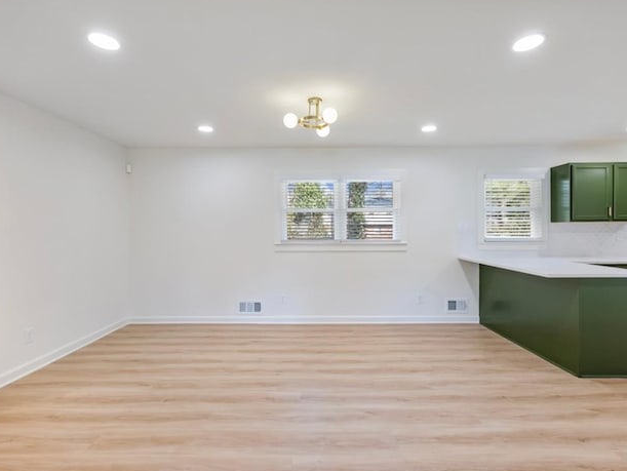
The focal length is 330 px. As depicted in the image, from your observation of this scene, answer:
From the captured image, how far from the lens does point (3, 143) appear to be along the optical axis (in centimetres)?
278

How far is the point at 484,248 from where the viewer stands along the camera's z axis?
463cm

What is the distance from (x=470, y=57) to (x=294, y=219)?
3033mm

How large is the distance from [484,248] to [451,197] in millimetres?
872

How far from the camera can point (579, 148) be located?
14.9 feet

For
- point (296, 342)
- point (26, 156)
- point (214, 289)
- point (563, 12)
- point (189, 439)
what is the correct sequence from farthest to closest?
1. point (214, 289)
2. point (296, 342)
3. point (26, 156)
4. point (189, 439)
5. point (563, 12)

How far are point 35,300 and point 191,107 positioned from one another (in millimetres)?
2350

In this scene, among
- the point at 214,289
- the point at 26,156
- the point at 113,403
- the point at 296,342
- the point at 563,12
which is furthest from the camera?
the point at 214,289

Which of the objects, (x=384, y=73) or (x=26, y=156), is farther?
(x=26, y=156)

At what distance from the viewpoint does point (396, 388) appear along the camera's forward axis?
8.89ft

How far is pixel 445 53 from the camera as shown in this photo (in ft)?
7.04

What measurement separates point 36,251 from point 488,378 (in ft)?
14.2

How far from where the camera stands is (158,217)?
4.69 meters

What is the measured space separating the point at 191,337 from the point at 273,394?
1903 millimetres

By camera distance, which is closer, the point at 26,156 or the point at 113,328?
the point at 26,156

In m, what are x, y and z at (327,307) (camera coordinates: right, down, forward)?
(0.21, 1.02, 4.67)

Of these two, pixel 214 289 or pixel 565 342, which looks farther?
pixel 214 289

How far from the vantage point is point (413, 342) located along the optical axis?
152 inches

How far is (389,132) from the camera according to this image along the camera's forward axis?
3.97m

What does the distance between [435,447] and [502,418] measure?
25.5 inches

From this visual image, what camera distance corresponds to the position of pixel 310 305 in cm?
468

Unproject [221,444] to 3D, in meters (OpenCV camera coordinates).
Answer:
(-0.56, 1.28, 2.01)

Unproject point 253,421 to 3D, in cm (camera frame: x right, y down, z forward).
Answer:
(-41, 127, 226)
